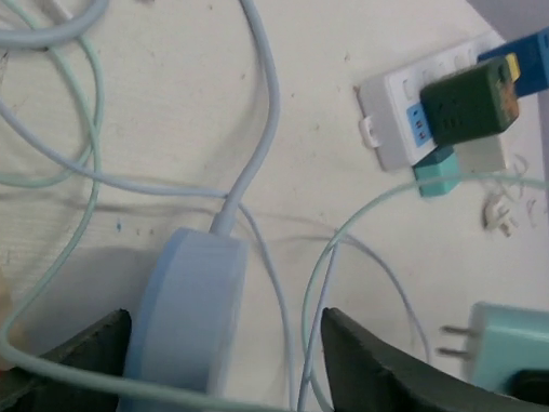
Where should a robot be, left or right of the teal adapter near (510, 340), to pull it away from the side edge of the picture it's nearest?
left
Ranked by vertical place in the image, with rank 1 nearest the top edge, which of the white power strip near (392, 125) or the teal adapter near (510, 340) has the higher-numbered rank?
the teal adapter
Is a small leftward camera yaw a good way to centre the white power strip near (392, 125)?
no
